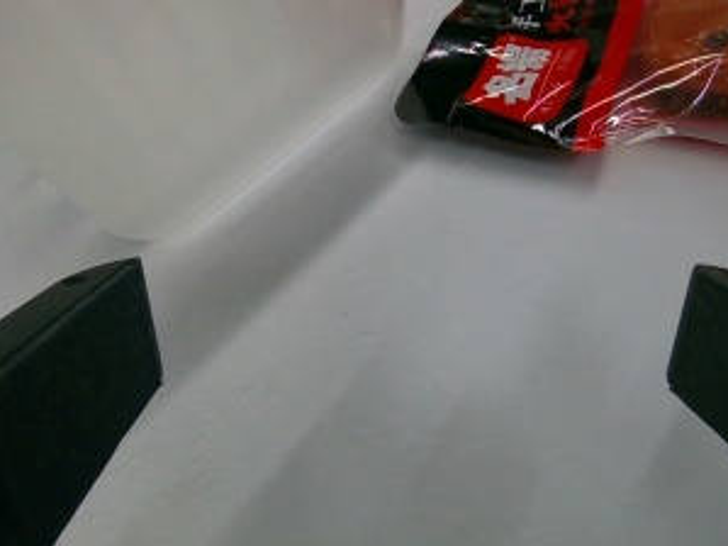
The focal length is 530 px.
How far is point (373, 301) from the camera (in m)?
0.153
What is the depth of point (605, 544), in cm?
11.5
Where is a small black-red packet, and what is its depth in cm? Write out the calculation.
Location: (514, 79)
Edge pixels: (429, 46), (619, 78)
Size in pixels = √((619 - 429)² + (78 - 46)²) = 193 px
Physical size ≈ 6.5 cm
Distance from the camera = focal length × physical size / size in pixels = 530 × 6.5 / 193 = 17.8 cm
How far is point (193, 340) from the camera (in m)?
0.154
